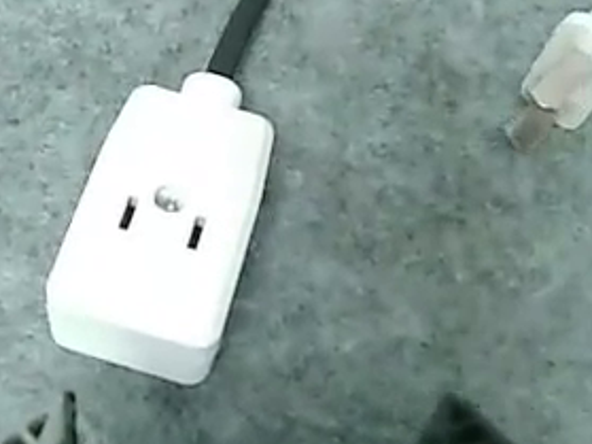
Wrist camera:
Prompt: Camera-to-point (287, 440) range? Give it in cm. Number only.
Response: 16.8

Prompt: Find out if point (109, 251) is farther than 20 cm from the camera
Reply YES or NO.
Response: NO

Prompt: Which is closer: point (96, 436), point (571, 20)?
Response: point (96, 436)

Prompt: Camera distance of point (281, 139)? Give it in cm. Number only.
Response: 19.1

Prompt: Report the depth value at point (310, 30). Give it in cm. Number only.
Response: 20.2

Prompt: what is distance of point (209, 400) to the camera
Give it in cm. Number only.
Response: 16.9

